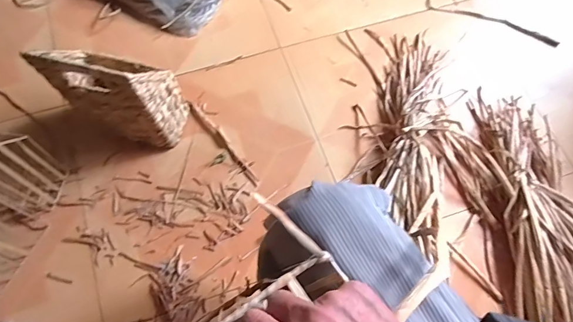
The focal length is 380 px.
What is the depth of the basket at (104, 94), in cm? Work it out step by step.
Edges: (20, 55), (189, 112)
Actual span ≈ 39.0 cm
Apparent span = √((189 − 20)² + (112 − 55)²) = 178 px
Distance from the camera = focal length × actual span ÷ apparent span = 380 × 39.0 ÷ 178 = 83.3 cm
